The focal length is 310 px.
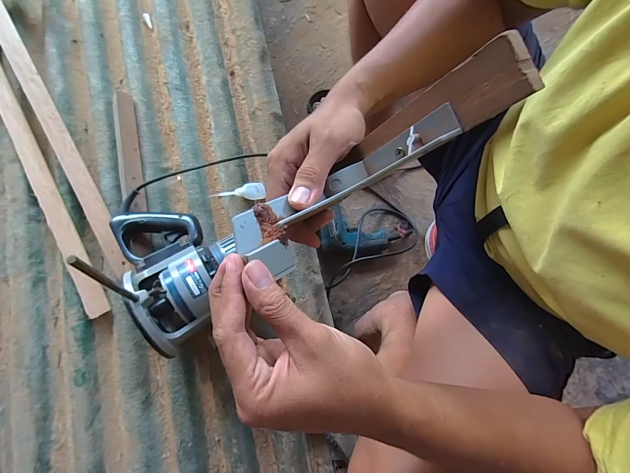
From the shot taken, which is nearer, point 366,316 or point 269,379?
point 269,379

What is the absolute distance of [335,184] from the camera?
255 millimetres

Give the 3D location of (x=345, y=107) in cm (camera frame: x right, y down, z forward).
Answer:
(2.7, -11.6, 27.7)

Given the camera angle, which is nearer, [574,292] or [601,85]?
[601,85]

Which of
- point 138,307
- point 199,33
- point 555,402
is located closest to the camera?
point 555,402

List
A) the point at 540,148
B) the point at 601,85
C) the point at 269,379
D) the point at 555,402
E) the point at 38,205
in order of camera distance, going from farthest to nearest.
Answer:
the point at 38,205 → the point at 555,402 → the point at 540,148 → the point at 601,85 → the point at 269,379

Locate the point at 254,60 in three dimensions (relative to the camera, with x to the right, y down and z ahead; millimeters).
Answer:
(-135, -392, 684)

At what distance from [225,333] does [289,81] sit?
0.858 meters

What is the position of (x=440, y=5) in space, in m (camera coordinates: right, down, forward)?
(0.128, -0.236, 0.314)

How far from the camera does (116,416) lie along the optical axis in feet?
1.840

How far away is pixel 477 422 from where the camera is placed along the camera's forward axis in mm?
235

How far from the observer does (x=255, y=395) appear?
18.1cm

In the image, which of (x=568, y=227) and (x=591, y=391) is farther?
(x=591, y=391)

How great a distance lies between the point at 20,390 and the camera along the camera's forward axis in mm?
536

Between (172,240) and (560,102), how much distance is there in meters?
0.560

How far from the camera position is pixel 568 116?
242 mm

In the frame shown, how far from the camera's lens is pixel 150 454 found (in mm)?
537

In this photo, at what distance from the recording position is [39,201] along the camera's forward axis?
61.1 cm

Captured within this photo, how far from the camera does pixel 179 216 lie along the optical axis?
569mm

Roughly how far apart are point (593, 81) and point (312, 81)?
29.99 inches

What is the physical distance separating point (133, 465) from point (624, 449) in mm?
662

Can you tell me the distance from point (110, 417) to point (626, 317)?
2.430 ft

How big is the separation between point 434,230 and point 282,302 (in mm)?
622
